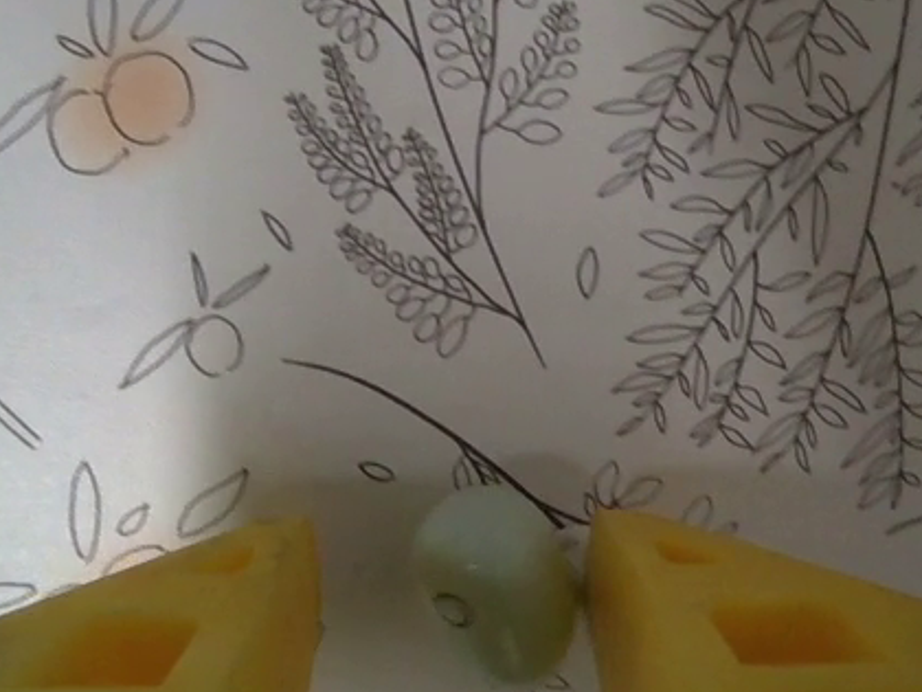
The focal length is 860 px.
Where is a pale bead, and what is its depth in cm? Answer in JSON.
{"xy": [497, 578], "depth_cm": 9.3}
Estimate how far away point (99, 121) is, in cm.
9.8
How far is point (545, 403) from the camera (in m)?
0.101
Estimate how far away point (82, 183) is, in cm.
9.8
